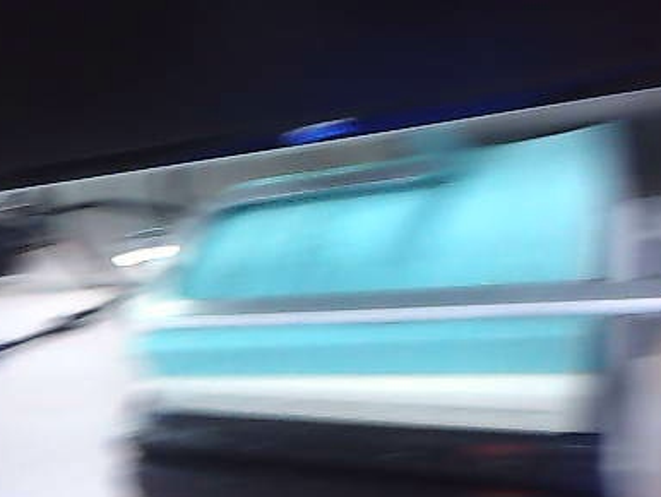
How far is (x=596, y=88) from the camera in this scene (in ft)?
1.18

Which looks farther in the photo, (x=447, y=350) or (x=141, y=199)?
(x=141, y=199)

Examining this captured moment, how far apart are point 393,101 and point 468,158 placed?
0.15 m

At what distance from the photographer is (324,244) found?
49.8 cm

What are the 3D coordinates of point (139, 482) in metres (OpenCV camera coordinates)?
(-0.117, 0.144, 0.472)

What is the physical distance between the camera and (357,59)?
382mm

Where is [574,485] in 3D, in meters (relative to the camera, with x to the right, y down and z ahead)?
(0.114, 0.112, 0.374)

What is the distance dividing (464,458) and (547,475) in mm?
40

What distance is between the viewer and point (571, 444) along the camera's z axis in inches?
15.08

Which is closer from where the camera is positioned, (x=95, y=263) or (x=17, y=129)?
(x=17, y=129)

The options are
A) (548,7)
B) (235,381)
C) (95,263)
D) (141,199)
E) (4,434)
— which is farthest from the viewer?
(95,263)

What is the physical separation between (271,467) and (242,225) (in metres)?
0.18

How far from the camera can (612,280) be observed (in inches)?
15.71

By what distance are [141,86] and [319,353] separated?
0.18 meters

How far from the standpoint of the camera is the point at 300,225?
1.721 ft

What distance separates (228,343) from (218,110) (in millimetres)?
132

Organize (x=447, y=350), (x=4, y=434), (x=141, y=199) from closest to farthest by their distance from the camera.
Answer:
(x=447, y=350) < (x=4, y=434) < (x=141, y=199)

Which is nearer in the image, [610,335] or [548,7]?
[548,7]

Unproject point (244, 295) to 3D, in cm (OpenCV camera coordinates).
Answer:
(-5.3, 2.9, 47.8)

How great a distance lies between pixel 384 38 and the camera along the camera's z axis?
37.2cm

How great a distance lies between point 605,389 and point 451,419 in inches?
3.09

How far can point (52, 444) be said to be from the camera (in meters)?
0.57

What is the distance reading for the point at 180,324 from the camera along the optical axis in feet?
1.52
